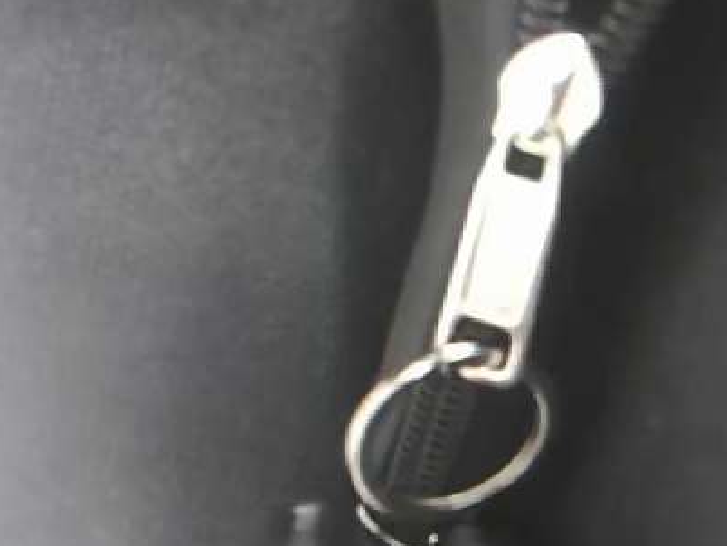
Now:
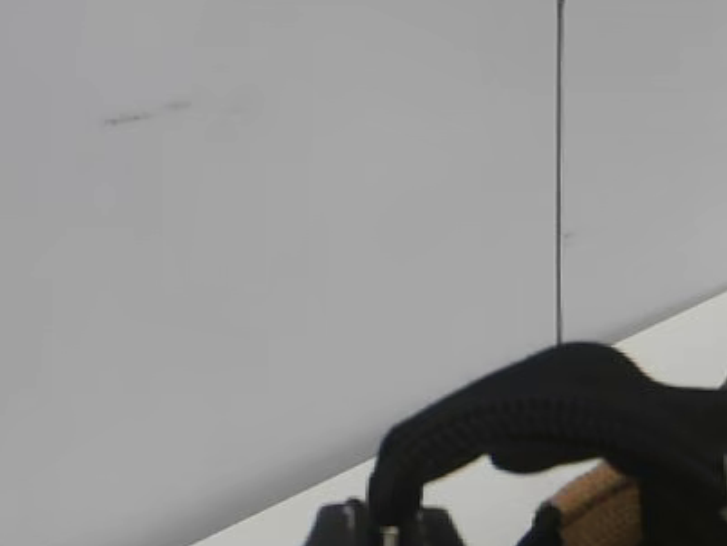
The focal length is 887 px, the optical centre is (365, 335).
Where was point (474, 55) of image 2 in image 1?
out of view
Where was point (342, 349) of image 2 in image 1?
out of view
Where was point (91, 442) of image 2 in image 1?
out of view
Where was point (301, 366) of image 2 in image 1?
out of view
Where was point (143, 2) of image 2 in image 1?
out of view
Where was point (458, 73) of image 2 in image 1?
out of view
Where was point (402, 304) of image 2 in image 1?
out of view
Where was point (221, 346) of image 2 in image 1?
out of view
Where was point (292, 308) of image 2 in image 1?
out of view
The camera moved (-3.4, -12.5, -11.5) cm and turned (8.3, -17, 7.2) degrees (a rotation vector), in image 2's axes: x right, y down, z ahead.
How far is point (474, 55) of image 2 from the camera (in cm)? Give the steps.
Match in image 1: out of view, so can't triangulate
Depth: about 47.6 cm
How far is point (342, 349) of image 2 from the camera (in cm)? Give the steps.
Match in image 1: out of view, so can't triangulate
Depth: about 49.6 cm
